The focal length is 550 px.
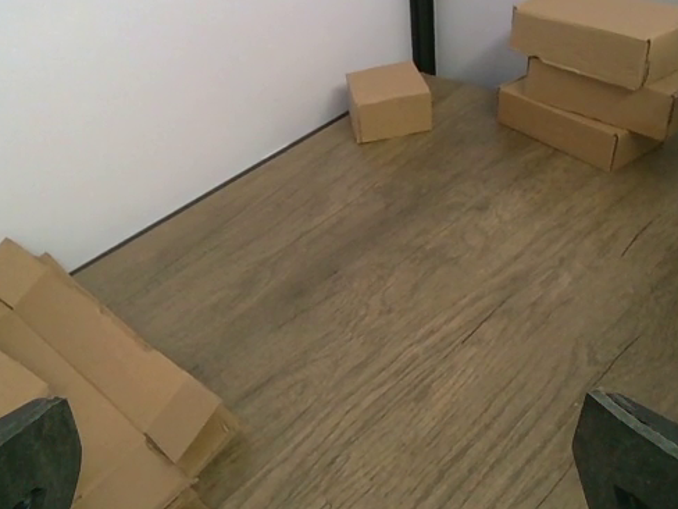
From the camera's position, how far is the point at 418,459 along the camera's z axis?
16.14 inches

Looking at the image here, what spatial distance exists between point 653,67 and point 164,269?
0.567 metres

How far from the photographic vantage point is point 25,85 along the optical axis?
54.6 centimetres

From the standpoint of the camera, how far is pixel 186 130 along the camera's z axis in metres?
0.700

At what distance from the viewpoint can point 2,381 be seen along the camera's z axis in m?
0.475

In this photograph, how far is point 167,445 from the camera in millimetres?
419

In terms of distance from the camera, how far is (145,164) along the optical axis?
678mm

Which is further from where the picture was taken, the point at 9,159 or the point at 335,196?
the point at 335,196

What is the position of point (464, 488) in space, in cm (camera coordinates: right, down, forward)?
(8.8, 16.3, 38.9)

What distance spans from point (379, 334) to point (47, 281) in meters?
0.366

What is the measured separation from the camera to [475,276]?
542 millimetres

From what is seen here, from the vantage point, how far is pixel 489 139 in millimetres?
725

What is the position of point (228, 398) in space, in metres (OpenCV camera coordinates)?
(-0.096, 0.124, 0.474)

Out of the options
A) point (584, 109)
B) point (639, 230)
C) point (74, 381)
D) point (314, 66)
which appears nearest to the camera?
point (74, 381)

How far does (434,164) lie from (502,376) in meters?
0.329

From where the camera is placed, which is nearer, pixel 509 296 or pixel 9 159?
pixel 509 296

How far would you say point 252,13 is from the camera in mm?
696

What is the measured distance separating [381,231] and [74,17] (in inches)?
15.80

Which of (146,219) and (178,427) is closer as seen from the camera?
(178,427)

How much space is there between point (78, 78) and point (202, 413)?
0.398 meters

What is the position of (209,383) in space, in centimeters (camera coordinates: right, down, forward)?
(-11.6, 11.5, 48.9)

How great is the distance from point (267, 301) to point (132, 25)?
34.8 centimetres

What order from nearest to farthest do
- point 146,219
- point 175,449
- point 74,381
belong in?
point 175,449
point 74,381
point 146,219
